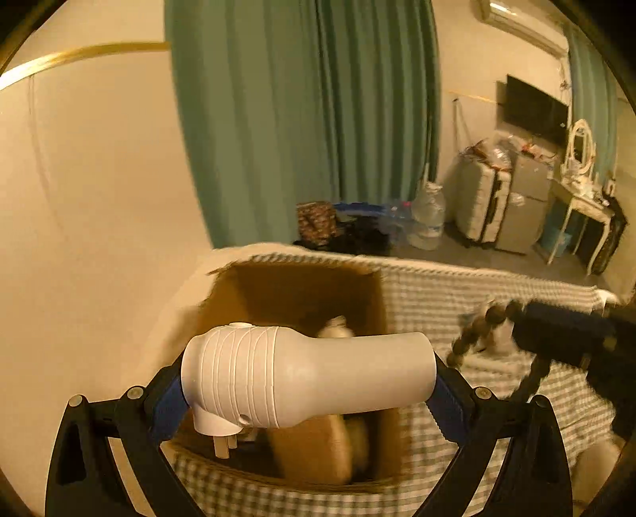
1. Point to an open cardboard box. If something is missing from the image, reply "None".
(303, 294)
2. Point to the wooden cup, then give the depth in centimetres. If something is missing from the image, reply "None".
None
